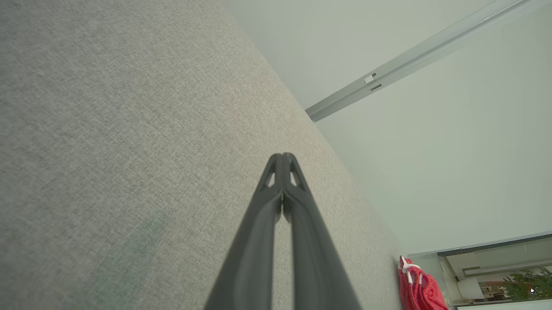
the spot at (x=246, y=171) z distance from camera: 20.9 cm
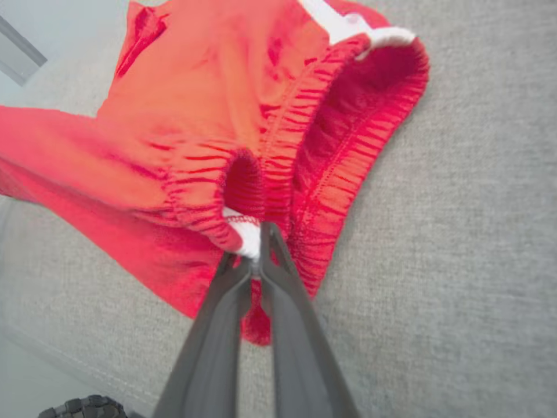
the spot at (x=516, y=383) z distance from camera: 9.3 cm
